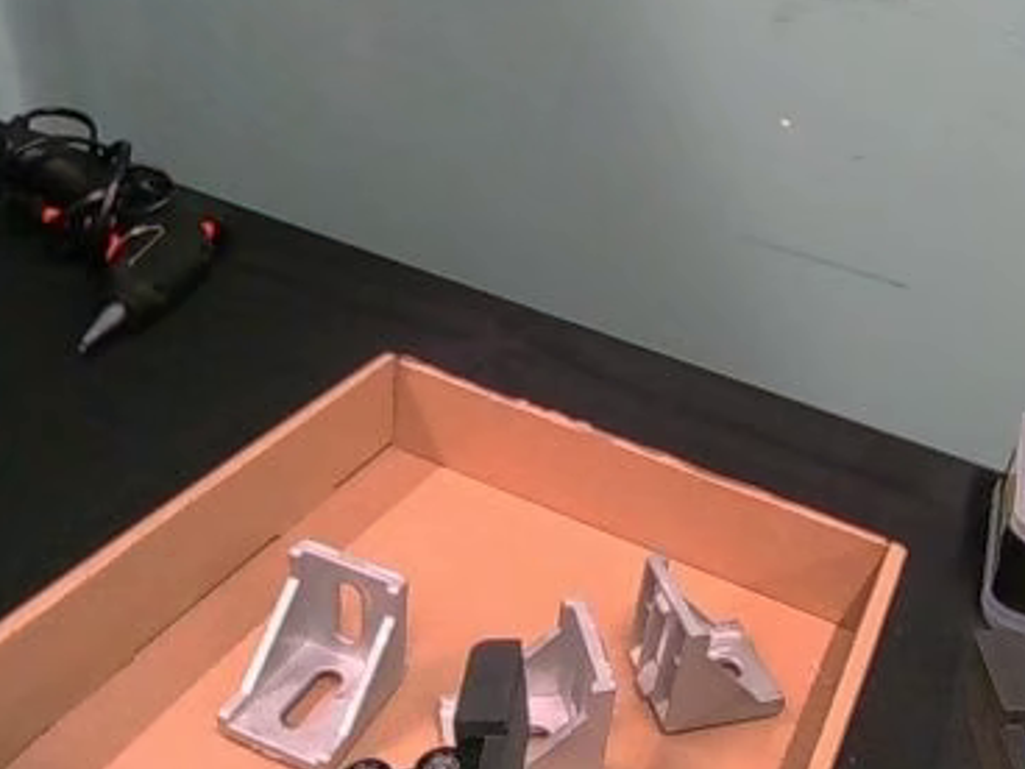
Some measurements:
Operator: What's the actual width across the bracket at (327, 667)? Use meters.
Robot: The real width of the bracket at (327, 667) is roughly 0.038 meters.
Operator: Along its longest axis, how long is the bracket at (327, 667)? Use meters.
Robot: Tip to tip, the bracket at (327, 667) measures about 0.056 meters.
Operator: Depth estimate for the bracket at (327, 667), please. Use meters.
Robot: The camera sees the bracket at (327, 667) at a depth of 0.315 meters.
